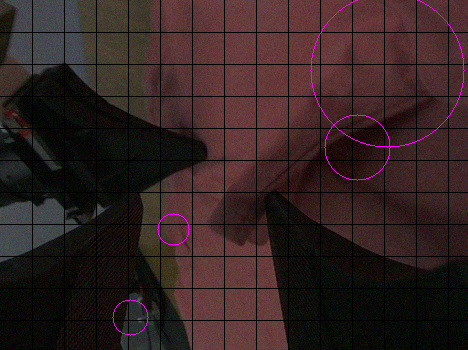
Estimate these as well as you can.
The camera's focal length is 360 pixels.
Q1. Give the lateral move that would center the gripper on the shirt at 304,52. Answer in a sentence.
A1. Centering the tool tip on the shirt at 304,52 calls for a sideways translation of 4.5 cm right.

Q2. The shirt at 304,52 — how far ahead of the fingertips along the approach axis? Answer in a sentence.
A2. The shirt at 304,52 lies ahead of the gripper tips, along the gripper axis, by 5.5 cm.

